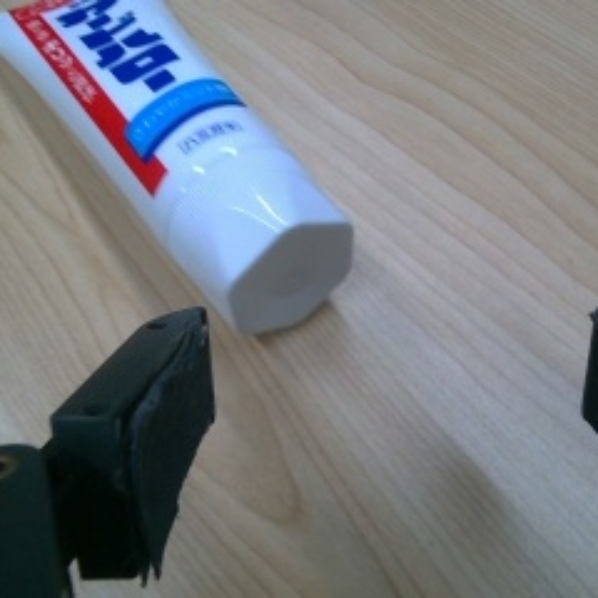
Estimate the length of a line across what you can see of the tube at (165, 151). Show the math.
Actual size ≈ 3.7 cm
Edges: (120, 191), (233, 93)
Size in the image = √((233 − 120)² + (191 − 93)²) = 150 px
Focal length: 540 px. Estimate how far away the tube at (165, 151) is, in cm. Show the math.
Distance = focal length × actual size ÷ size in the image = 540 × 3.7 ÷ 150 = 13.3 cm
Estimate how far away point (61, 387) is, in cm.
13.4
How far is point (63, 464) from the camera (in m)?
0.063
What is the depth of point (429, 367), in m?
0.141
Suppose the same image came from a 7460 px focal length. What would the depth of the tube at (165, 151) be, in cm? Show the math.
Distance = focal length × actual size ÷ size in the image = 7460 × 3.7 ÷ 150 = 184.0 cm
